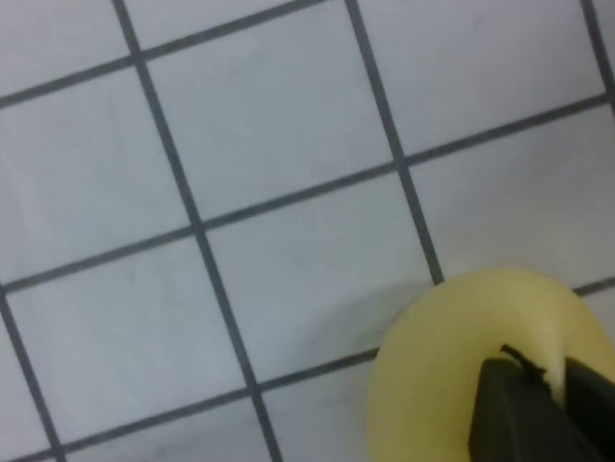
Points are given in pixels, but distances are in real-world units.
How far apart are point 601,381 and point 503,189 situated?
0.163 ft

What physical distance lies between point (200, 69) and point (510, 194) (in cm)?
7.2

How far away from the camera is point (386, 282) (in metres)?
0.144

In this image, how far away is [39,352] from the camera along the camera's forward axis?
0.142 metres

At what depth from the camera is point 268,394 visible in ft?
0.474

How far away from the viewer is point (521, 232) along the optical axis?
0.144 meters

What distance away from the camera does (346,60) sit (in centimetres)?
14.0

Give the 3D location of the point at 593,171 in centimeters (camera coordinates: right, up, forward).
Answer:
(6.2, 1.3, 14.3)

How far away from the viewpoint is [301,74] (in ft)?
0.459

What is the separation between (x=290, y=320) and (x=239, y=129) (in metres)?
0.044

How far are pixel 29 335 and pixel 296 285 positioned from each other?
0.061 meters

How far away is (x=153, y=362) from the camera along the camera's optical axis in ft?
0.470

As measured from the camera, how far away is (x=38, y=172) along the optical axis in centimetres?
13.9

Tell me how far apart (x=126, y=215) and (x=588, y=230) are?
101 millimetres

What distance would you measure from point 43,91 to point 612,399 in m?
0.123

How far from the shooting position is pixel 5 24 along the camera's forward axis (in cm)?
13.7

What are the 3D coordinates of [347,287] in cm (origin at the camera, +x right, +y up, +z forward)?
(0.9, -1.2, 14.3)

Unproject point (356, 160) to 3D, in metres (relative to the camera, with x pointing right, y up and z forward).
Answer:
(0.011, 0.015, 0.141)
